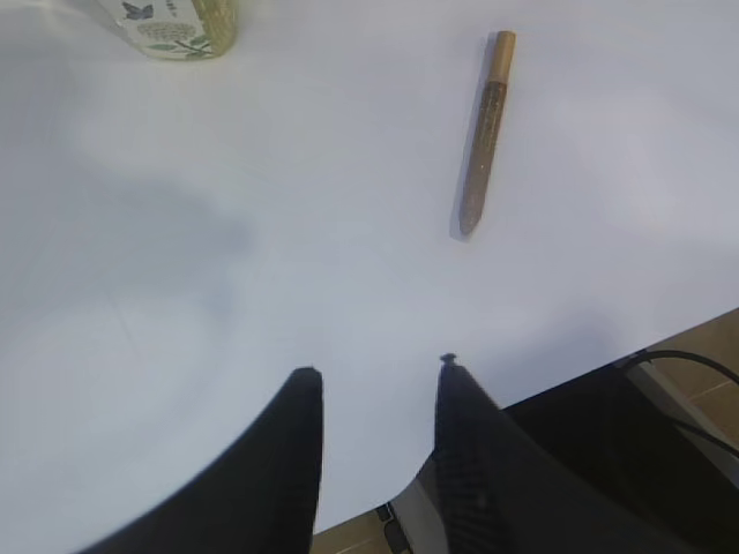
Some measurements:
<question>Quick one: depth of the surface at (731, 268) (centimetres)? Tell me briefly.</question>
<answer>Roughly 37.0 cm.</answer>
<question>What distance is there between the surface at (458, 170) and the surface at (616, 308) (centimetres)? Tell me briefly.</question>
<answer>Just about 13.4 cm.</answer>
<question>Assess if the surface at (104, 410) is at a larger distance from the camera than the surface at (601, 443). Return a boolean.</question>
<answer>false</answer>
<question>Give me the depth of the surface at (616, 308). Give it in centimetres. Tell me briefly.</question>
<answer>Somewhere near 36.5 cm.</answer>
<question>Say the depth of the surface at (458, 170). Give it in centimetres. Answer in a sentence.</question>
<answer>It's about 35.5 cm away.</answer>
<question>The surface at (345, 412) is how far from the camera (centimetres)? Answer in a sentence.</question>
<answer>I'd say 35.2 cm.</answer>
<question>distance camera the surface at (331, 296)
Give it in centimetres. Answer in a sentence.</question>
<answer>The depth is 35.0 cm.</answer>
<question>What's the straight distance from the surface at (104, 410) over to the surface at (345, 412) (centimetres)? Tell me briefly.</question>
<answer>approx 14.4 cm</answer>
